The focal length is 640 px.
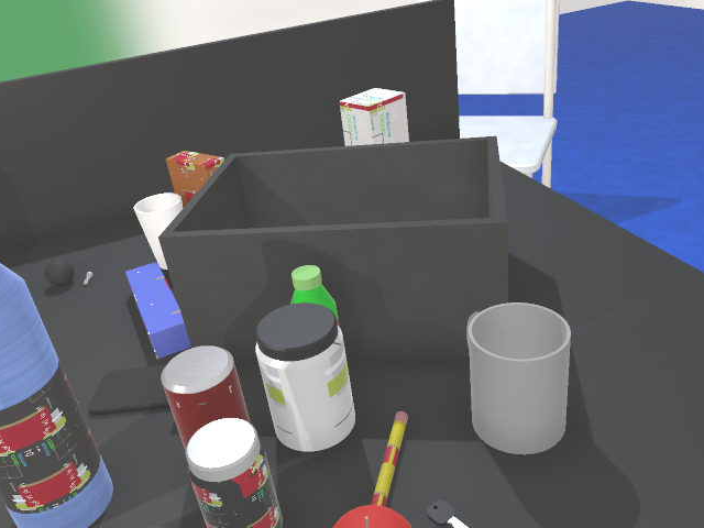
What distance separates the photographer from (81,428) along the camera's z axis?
1.889 feet

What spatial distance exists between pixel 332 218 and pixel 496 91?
129.2 centimetres

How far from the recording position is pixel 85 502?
0.582 meters

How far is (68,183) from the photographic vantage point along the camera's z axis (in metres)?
1.158

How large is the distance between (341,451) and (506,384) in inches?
7.07

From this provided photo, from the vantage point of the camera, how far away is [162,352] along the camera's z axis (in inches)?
31.70

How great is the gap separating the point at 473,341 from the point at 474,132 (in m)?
1.510

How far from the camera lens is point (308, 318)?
2.010 ft

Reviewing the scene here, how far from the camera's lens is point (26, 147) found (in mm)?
1109

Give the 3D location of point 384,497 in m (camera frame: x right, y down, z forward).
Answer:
(0.029, 0.206, 0.566)

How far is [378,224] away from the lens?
676 millimetres

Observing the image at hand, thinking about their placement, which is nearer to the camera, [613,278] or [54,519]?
[54,519]

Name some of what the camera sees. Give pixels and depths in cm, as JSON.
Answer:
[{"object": "jar", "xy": [306, 376], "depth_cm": 58.5}, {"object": "box", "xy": [158, 309], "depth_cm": 83.6}, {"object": "mug", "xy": [518, 387], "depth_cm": 56.4}, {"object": "bottle", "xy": [1, 377], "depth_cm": 49.7}]

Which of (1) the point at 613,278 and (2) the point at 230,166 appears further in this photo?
(2) the point at 230,166

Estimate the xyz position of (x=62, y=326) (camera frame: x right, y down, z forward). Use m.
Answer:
(-0.409, 0.088, 0.904)

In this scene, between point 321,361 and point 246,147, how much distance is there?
750 mm

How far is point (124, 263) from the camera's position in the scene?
1051 millimetres

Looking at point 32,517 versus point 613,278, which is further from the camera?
point 613,278
